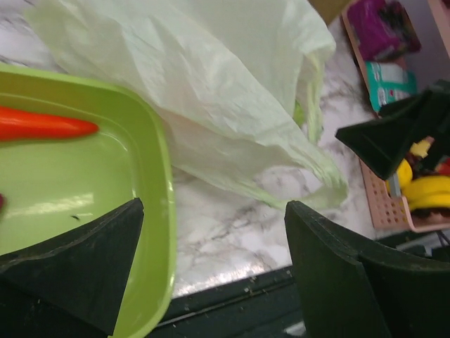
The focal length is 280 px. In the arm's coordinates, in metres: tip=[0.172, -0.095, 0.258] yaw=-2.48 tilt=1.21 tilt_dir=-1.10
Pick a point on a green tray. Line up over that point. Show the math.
Green tray: at (53, 181)
Going straight down, the gripper lands at: (136, 234)
Error right in the image ≈ -0.103 m
Error up in the image ≈ 0.058 m
Image right, in the arm's axes = (cos(yaw), sin(yaw)) = (cos(-2.48), sin(-2.48)) = (-0.789, -0.614)
Image up, in the arm's axes = (-sin(yaw), cos(yaw)) = (0.614, -0.789)
Move = error right × image right + error up × image up = -0.103 × (-0.789, -0.614) + 0.058 × (0.614, -0.789) = (0.117, 0.017) m
Goal = tip + move = (0.172, -0.095) + (0.117, 0.017) = (0.289, -0.078) m
Distance to move = √(0.117² + 0.017²) = 0.118 m
Lined up before moving (within 0.02 m)? 0.118 ≥ 0.02, so no
